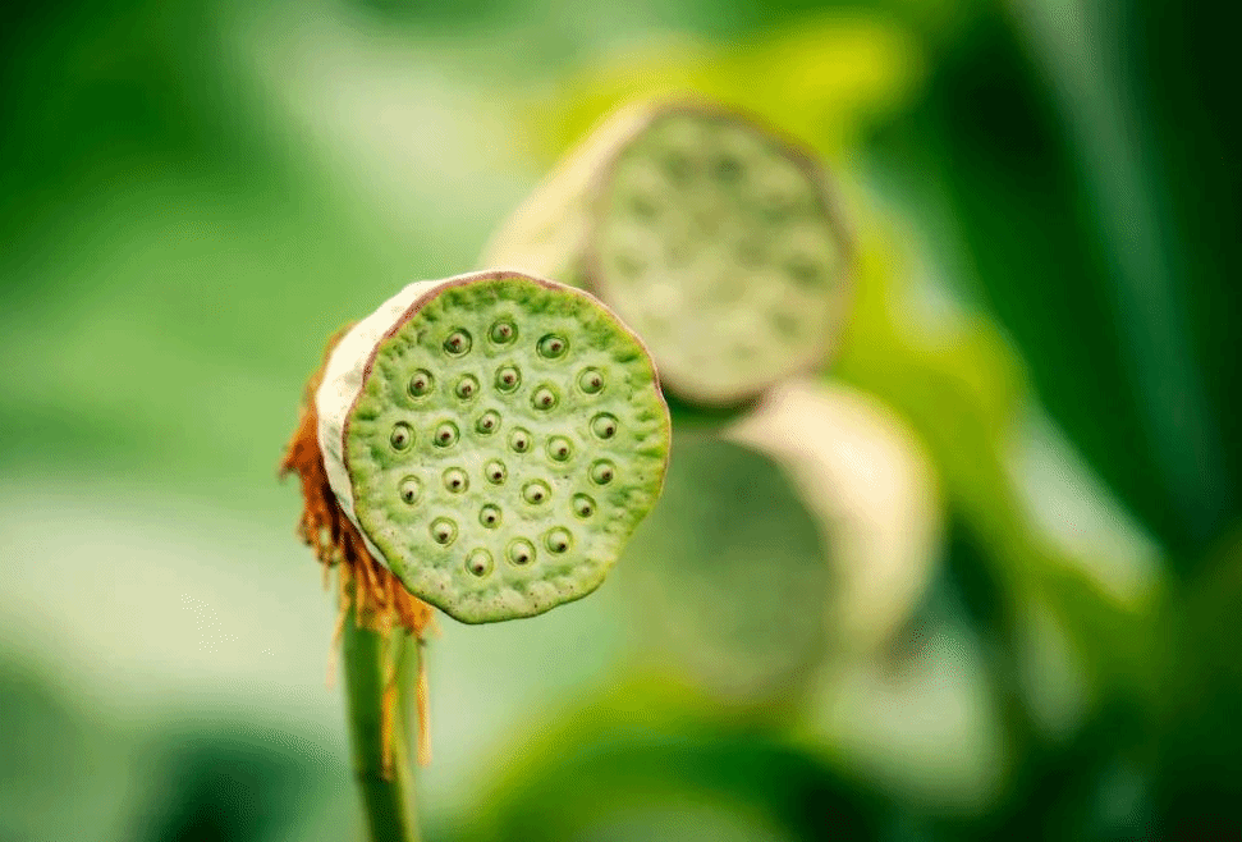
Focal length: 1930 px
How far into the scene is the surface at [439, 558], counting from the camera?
46.1 cm
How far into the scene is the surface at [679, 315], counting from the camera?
61.2 cm
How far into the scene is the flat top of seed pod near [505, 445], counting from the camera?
47.7 cm
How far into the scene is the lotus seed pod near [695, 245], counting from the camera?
61.8 cm
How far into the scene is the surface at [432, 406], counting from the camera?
46.7 cm
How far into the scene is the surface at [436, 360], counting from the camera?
46.5 cm
